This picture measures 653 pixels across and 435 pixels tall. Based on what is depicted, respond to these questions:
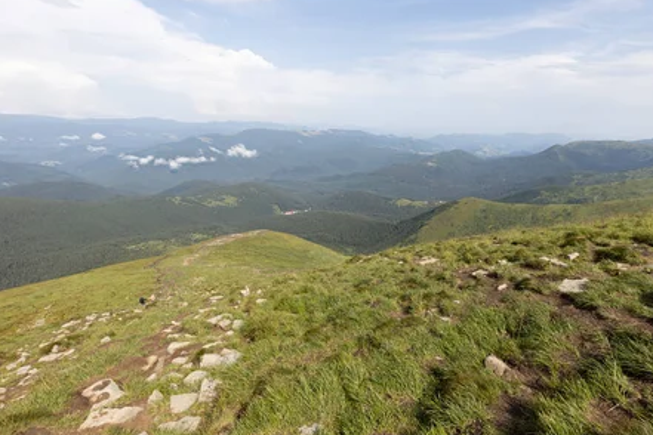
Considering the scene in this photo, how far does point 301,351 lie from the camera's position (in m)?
8.62

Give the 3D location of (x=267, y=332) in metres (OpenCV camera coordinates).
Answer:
(-1.66, 3.55, 10.41)

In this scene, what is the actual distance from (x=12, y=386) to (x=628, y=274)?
18.7 metres

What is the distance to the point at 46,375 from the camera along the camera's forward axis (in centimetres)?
1192

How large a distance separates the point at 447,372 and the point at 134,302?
2954 centimetres

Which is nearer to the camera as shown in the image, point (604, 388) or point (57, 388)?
point (604, 388)

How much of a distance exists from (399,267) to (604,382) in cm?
1112

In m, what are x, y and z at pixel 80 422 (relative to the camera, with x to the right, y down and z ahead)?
(-5.13, 4.44, 7.91)

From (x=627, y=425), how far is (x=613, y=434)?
0.30 m

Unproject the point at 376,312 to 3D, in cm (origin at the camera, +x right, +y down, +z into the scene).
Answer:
(163, 293, 982)

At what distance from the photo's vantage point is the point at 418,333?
757cm

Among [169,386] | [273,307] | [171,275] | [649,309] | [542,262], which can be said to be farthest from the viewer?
[171,275]

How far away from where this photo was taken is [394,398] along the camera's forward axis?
5584 millimetres

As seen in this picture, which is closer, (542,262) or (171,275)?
(542,262)

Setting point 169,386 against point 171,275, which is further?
point 171,275

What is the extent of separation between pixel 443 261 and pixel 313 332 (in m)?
7.42

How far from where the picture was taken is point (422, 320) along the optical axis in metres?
8.28

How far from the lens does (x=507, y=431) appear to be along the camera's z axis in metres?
4.01

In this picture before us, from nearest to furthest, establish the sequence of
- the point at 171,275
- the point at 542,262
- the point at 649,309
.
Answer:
1. the point at 649,309
2. the point at 542,262
3. the point at 171,275

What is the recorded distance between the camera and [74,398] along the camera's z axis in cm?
908

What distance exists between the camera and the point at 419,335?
24.6 feet

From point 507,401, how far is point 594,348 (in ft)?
7.00

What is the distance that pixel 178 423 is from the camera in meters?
7.07
